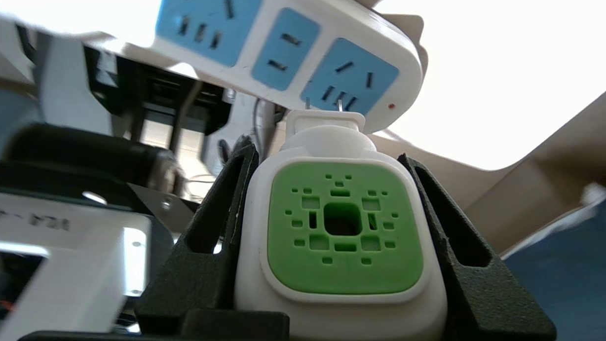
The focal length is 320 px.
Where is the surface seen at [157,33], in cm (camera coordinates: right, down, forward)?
(-6.7, -6.3, 14.7)

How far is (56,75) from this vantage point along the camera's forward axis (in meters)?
0.72

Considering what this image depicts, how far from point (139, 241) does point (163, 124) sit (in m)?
0.56

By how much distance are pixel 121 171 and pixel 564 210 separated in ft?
3.98

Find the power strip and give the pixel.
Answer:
[287, 49]

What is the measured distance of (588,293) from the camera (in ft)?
2.79

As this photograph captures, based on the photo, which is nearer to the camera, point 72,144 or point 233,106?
point 72,144

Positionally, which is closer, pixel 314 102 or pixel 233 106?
pixel 314 102

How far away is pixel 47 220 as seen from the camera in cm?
28.5

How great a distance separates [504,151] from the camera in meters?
0.20

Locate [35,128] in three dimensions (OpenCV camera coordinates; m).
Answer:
(-0.312, -0.050, 0.368)

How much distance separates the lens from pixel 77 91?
75.1 centimetres

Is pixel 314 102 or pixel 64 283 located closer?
pixel 314 102

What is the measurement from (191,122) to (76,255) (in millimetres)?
681

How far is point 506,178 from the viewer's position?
130.0 centimetres

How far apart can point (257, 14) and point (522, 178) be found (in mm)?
1410

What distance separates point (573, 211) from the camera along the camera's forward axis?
0.95 metres

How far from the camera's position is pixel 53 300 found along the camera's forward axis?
24.0cm
